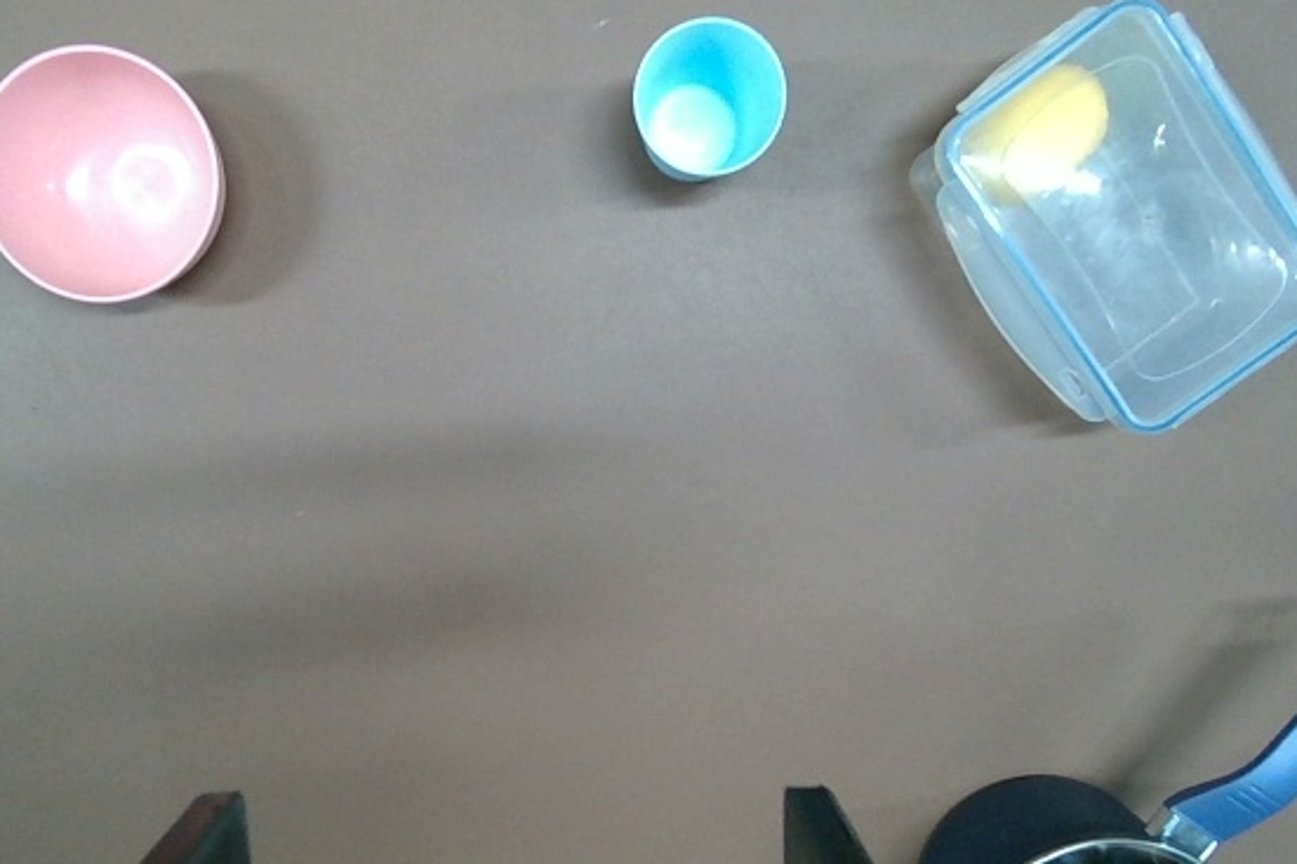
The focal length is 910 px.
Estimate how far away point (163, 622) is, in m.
0.587
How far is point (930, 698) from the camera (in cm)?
58.7
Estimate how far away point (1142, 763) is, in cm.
59.1
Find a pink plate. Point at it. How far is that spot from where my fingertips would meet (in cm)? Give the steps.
Where the fingertips would meet: pixel (520, 801), depth ≈ 16.4 cm
Pink plate: pixel (95, 170), depth ≈ 53.8 cm
Forward = object depth - fingertip depth = 53.8 - 16.4 = 37.4 cm
Right of the fingertips ≈ -27.8 cm
Down from the fingertips ≈ -23.8 cm
Straight-line distance = sqrt(forward^2 + right^2 + down^2) = sqrt(37.4^2 + (-27.8)^2 + (-23.8)^2) = 52.3 cm
